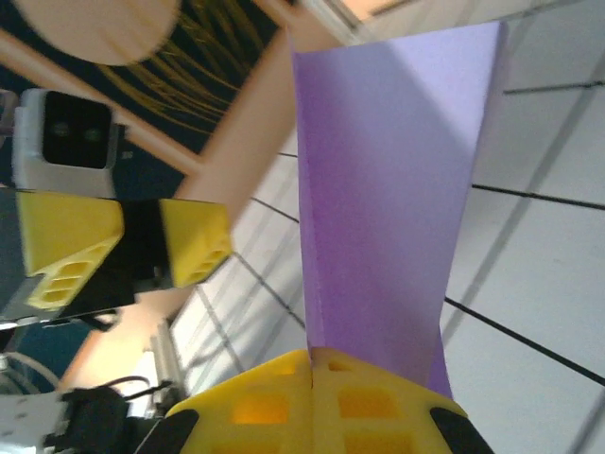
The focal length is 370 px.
is point <564, 257> closer than 37 centimetres to the camera yes
Estimate the camera's range to point <545, 245>. In cm, please. No need to be exact. Number only. 26
Which is closer: point <489, 296>, point <185, 198>? point <489, 296>
distance camera point <177, 341>
In cm, please. No need to be exact. Number only. 67
Compute the depth of point <58, 312> in camera coordinates. In cm, please. No need to be exact. Number only. 18
Give the 3D distance separating point <489, 296> and point <247, 278>. In cm, please. No need to be exact. Number only. 38
Could you estimate how far point <247, 278> is from the camera, in cm? No need to be exact. Number only. 58
